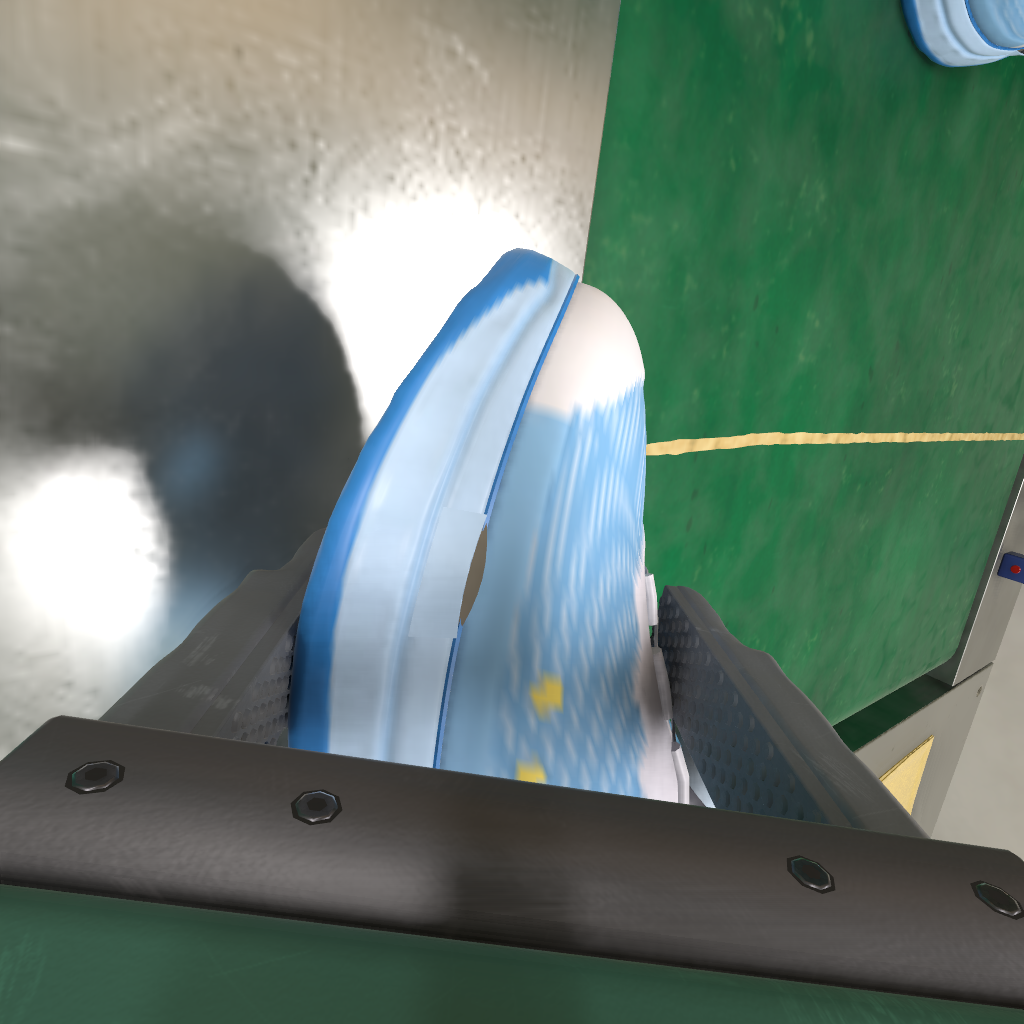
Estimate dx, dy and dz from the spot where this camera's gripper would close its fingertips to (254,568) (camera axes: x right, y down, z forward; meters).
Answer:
(-0.088, -0.004, 0.044)

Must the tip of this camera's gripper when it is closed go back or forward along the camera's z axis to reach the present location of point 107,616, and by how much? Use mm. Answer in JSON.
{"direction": "forward", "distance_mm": 20}

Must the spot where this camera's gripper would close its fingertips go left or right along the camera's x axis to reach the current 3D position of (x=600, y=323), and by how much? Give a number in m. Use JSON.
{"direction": "right", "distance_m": 0.021}

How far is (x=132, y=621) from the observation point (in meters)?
0.209

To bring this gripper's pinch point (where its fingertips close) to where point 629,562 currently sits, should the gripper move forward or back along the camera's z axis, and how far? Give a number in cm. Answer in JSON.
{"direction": "back", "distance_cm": 4.5}

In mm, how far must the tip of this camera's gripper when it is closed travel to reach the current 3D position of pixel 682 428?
214

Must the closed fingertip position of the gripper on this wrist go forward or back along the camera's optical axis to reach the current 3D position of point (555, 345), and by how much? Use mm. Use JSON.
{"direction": "back", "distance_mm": 52}

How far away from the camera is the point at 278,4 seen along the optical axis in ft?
0.604

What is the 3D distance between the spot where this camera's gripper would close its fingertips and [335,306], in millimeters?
115

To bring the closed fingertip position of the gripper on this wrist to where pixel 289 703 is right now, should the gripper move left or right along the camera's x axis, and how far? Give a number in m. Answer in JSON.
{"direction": "left", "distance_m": 0.041}

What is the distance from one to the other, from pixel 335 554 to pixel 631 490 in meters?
0.063

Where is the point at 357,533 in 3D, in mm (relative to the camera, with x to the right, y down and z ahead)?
(-27, 4, 115)

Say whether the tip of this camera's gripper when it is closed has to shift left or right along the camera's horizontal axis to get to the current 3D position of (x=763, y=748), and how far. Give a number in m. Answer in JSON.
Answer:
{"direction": "right", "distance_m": 0.046}

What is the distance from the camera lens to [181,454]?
0.203 m

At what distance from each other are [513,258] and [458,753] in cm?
10.6

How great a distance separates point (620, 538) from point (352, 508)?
55 mm

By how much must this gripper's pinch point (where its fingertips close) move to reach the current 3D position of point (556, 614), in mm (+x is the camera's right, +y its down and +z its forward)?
(11, -4, -56)

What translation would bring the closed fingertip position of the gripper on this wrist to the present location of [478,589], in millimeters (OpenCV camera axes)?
(-5, -9, -61)

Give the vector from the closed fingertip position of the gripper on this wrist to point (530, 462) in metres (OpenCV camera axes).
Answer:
(0.005, -0.034, -0.059)

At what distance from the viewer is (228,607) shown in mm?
121
